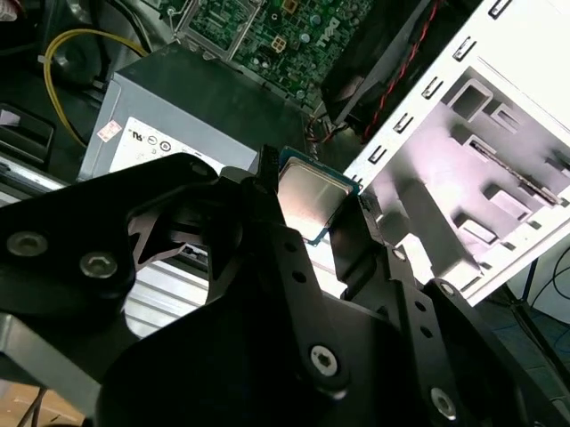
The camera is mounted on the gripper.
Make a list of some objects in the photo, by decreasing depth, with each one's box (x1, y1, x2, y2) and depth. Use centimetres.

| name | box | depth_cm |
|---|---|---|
| green motherboard | [159, 0, 374, 109] | 31.2 |
| gray power supply | [79, 44, 305, 180] | 20.4 |

